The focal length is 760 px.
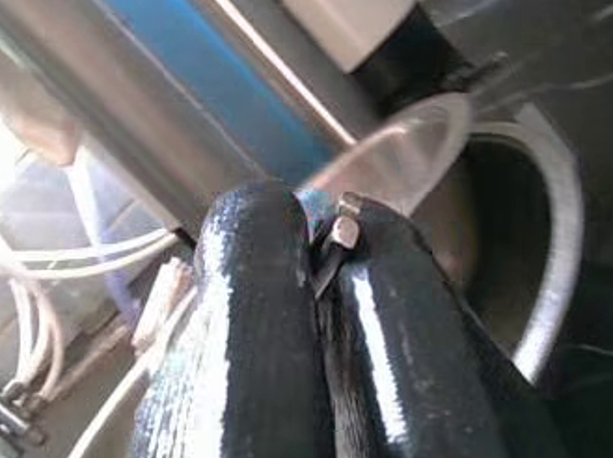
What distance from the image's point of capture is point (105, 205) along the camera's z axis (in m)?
0.554

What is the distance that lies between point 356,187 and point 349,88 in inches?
3.62

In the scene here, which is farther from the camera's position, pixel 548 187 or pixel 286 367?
pixel 548 187

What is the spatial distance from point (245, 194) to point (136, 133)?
27.0 centimetres

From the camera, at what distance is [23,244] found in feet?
1.896

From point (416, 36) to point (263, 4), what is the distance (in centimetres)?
16.0

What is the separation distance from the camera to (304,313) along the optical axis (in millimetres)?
68

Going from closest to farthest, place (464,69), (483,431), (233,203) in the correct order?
(483,431), (233,203), (464,69)

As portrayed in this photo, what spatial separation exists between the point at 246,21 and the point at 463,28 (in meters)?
0.178

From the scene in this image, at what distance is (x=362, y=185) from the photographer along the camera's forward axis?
274 millimetres

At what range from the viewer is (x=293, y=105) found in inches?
13.34

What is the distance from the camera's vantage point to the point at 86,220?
1.794 ft

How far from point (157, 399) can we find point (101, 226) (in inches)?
20.11

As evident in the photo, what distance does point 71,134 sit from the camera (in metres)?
0.435

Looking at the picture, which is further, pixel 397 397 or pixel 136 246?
pixel 136 246

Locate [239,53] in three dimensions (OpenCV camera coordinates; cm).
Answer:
(-3.0, -7.8, 32.9)

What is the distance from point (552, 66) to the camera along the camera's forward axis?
1.021ft

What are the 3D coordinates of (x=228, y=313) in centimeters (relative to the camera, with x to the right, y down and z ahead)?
(-0.7, 0.7, 6.6)

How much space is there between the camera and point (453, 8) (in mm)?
514

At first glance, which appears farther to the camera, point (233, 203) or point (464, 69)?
point (464, 69)

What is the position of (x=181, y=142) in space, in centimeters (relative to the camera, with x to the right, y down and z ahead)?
(-5.7, -4.0, 34.0)

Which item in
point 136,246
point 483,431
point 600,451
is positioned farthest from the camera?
point 136,246
